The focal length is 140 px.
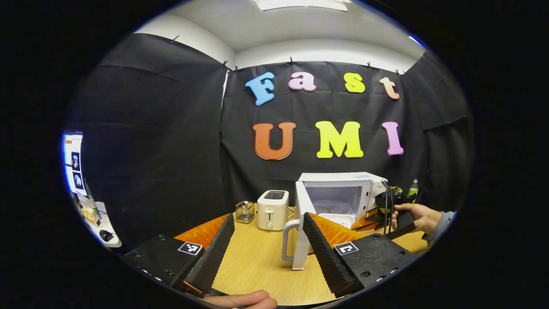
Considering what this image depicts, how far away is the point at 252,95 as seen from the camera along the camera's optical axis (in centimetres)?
100.6

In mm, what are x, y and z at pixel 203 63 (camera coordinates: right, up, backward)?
(-566, 860, -758)

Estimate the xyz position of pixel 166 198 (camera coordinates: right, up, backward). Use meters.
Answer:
(-0.646, -0.291, -0.606)

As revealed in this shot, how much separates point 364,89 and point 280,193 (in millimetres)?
1112

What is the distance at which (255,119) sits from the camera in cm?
98.9

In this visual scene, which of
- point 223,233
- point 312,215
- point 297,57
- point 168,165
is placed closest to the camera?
point 223,233

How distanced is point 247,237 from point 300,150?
2.268ft

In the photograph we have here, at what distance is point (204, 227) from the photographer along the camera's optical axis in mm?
101

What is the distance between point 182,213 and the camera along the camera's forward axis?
68.0 cm

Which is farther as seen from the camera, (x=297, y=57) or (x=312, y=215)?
(x=297, y=57)

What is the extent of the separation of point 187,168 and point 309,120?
901mm

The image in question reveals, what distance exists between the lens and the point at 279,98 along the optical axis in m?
0.970

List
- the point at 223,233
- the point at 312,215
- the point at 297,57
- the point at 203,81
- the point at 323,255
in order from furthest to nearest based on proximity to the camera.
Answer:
the point at 297,57, the point at 203,81, the point at 312,215, the point at 223,233, the point at 323,255

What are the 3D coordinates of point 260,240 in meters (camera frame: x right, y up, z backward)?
(-0.047, -0.365, -0.434)

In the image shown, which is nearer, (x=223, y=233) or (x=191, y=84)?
(x=223, y=233)

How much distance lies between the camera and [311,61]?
0.923 meters

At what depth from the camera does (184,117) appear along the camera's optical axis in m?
0.721

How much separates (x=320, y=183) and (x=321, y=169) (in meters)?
0.388

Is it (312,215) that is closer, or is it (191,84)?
(312,215)

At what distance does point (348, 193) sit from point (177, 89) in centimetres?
125.0

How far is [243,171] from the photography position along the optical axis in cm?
97.6

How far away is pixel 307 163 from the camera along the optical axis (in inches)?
35.67

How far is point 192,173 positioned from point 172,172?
5.62 inches
